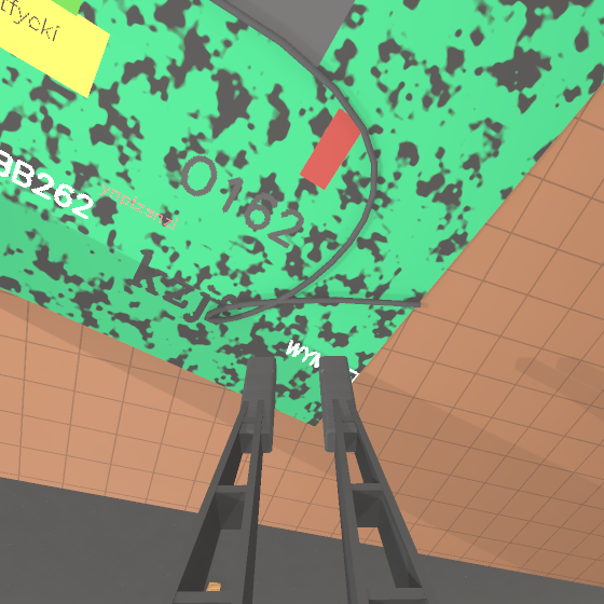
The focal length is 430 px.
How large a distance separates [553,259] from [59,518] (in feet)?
5.201

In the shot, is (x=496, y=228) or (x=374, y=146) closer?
(x=374, y=146)

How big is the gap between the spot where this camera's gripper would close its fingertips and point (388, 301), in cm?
12.4

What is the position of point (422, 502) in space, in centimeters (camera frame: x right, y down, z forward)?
(9.2, 15.3, 32.9)

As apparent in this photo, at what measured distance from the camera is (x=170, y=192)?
0.209 meters

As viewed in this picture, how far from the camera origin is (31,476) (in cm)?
30.1

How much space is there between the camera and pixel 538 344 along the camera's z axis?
0.262 meters

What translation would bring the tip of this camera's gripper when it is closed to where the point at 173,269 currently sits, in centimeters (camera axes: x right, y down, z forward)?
(-6.7, -3.6, 10.1)

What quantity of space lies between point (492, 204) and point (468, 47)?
72 millimetres

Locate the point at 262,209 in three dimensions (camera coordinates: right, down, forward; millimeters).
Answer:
(-20, -46, 215)

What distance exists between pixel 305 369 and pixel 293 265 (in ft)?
0.227

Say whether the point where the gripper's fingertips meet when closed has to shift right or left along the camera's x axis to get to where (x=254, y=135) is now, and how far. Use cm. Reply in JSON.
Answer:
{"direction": "left", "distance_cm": 2.1}

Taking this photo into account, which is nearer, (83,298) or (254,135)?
(254,135)

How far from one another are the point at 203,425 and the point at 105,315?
97 mm

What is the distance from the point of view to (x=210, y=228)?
21.8 centimetres

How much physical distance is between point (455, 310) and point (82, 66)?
220mm

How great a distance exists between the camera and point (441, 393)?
278 mm

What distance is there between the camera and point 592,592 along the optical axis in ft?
5.441

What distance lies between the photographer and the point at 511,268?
9.34 inches

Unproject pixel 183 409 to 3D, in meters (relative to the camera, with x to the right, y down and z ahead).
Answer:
(-0.076, 0.069, 0.277)

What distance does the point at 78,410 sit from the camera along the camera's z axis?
27.5 cm

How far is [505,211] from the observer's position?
0.222 meters

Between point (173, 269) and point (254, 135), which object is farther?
point (173, 269)

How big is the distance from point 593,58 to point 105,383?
0.995 ft
